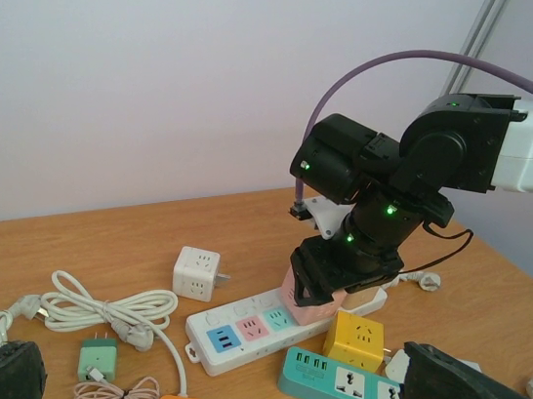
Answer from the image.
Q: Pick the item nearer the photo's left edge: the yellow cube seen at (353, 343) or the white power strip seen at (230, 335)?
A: the white power strip
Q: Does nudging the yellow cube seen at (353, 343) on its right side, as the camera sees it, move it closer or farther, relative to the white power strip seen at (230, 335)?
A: closer
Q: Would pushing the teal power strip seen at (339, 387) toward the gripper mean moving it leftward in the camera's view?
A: yes
